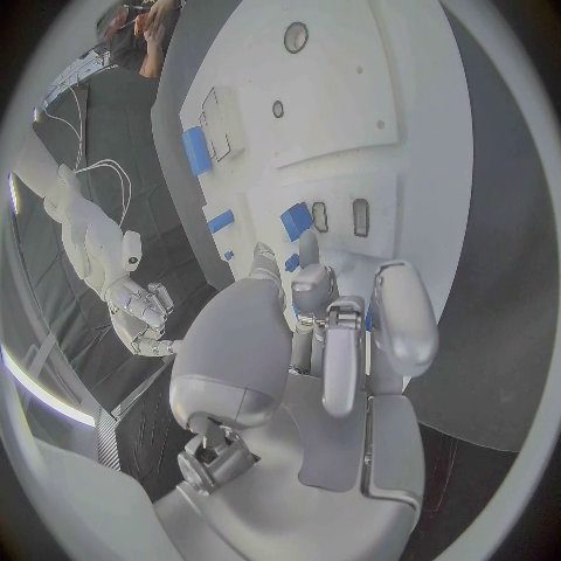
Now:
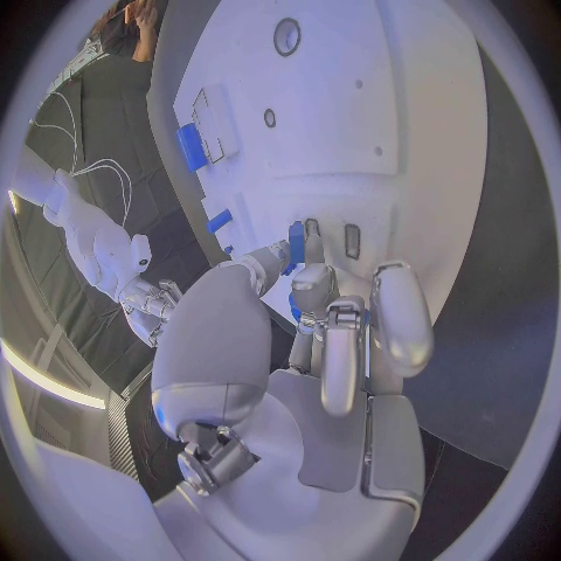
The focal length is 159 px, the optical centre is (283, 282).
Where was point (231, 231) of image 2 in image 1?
[232, 232]
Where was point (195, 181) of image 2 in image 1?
[197, 189]
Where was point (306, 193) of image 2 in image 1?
[313, 178]
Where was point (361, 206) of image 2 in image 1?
[367, 179]
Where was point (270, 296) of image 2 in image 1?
hidden
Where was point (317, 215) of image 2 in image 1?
[323, 198]
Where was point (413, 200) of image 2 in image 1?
[415, 167]
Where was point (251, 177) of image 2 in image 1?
[256, 172]
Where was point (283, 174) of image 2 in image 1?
[289, 162]
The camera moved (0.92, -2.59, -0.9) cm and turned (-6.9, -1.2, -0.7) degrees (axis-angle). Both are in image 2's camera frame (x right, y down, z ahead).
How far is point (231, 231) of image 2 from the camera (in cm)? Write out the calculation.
Match in image 1: (232, 232)
Lens distortion: too large to triangulate
Estimated depth ≈ 25.4 cm
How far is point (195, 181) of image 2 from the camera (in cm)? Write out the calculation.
Match in image 1: (197, 189)
Lens distortion: too large to triangulate
Estimated depth ≈ 29.7 cm
